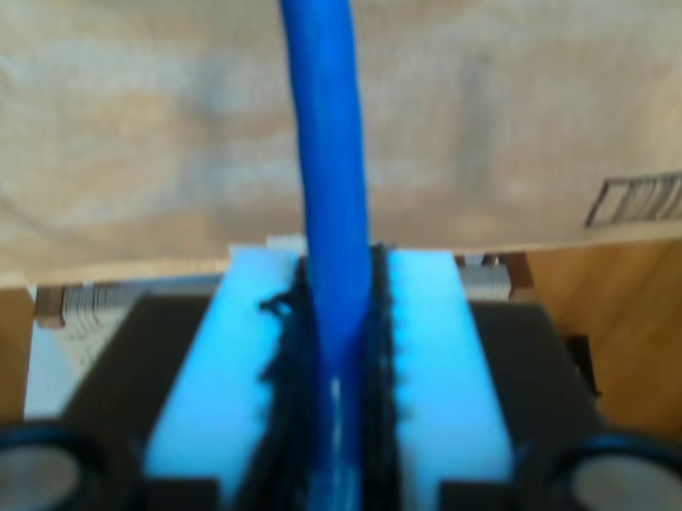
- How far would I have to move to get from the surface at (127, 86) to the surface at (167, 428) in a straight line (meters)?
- 0.240 m.
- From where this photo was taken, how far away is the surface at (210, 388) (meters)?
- 0.077 m.
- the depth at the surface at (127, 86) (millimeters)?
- 289 mm.
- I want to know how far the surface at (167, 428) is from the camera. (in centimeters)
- 7.1 cm.
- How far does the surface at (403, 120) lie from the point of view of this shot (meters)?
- 0.311 m.
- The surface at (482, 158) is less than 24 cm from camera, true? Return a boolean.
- False
